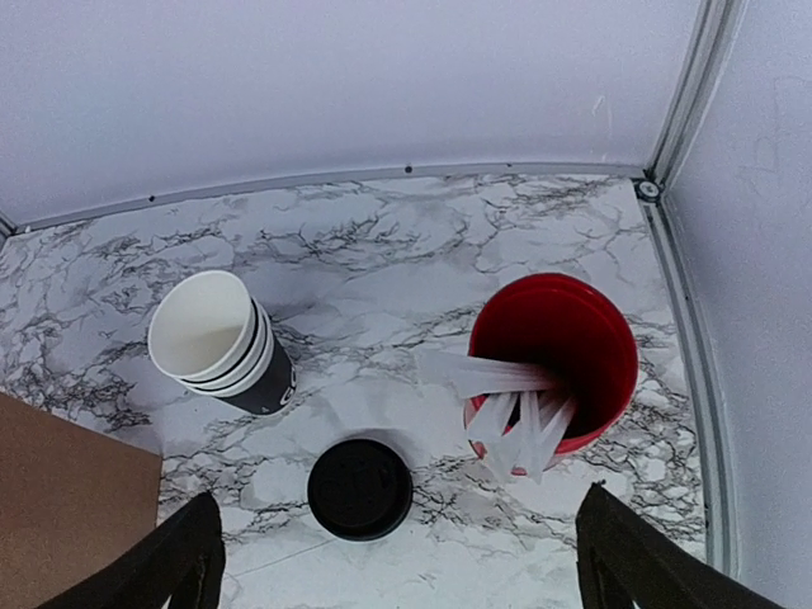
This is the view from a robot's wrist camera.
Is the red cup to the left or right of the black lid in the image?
Right.
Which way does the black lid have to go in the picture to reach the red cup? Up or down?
Up.
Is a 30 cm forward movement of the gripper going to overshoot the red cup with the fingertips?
Yes.
